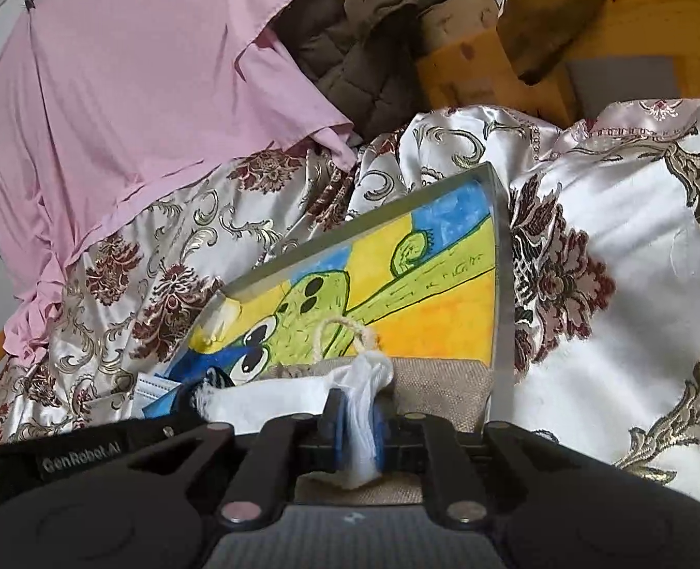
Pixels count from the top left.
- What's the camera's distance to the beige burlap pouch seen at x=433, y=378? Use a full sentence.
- The estimated depth of the beige burlap pouch seen at x=433, y=378 from the camera is 13 centimetres.
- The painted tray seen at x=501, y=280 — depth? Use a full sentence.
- The z-distance from the camera to the painted tray seen at x=501, y=280 is 21 centimetres.
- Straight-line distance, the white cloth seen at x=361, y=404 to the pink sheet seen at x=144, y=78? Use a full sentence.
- distance from the white cloth seen at x=361, y=404 to the pink sheet seen at x=144, y=78 is roughly 110 centimetres
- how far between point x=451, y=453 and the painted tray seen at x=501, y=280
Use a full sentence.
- In the real scene, point x=451, y=453 and the painted tray seen at x=501, y=280 are separated by 16 centimetres, point to point.
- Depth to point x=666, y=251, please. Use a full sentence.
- As far as I can tell, point x=666, y=251 is 12 centimetres from the camera.
